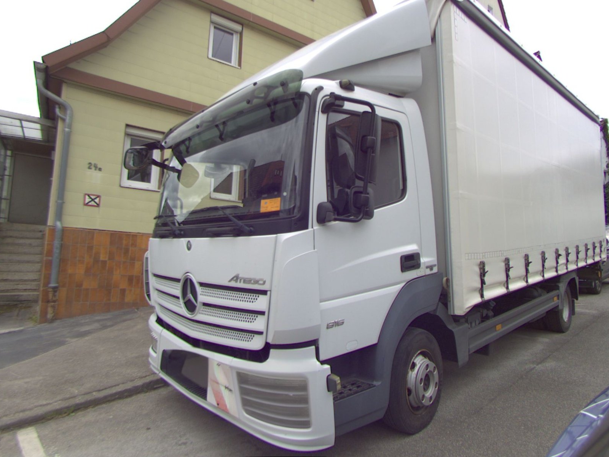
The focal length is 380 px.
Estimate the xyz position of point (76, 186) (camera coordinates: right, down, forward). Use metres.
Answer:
(-4.06, -0.71, 6.57)

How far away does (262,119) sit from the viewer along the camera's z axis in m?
2.69

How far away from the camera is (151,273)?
3.49 metres

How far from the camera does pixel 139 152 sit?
3282 millimetres

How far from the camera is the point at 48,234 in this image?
20.6 ft

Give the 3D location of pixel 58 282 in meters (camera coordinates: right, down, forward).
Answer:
(-4.22, 0.88, 6.33)

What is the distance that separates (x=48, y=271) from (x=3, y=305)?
2.43 metres

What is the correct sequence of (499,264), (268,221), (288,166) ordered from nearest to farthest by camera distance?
(268,221) < (499,264) < (288,166)

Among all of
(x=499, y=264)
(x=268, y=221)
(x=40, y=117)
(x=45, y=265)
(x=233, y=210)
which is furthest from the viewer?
(x=40, y=117)

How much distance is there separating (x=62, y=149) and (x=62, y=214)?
1093mm

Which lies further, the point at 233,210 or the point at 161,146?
the point at 161,146

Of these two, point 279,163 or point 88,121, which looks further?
point 88,121

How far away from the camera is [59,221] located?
6270mm

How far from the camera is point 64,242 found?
6.37 m

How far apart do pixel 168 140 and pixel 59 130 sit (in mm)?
4167

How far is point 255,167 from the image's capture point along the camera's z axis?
446 cm

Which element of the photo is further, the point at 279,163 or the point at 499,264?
the point at 279,163

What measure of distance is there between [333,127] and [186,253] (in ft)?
4.69

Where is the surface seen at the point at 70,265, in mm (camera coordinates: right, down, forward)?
(-4075, 626, 6445)

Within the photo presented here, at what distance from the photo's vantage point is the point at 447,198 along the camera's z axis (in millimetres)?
3177

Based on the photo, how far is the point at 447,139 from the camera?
317 cm

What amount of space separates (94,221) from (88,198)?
0.42 m

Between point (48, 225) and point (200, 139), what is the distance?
4545 millimetres
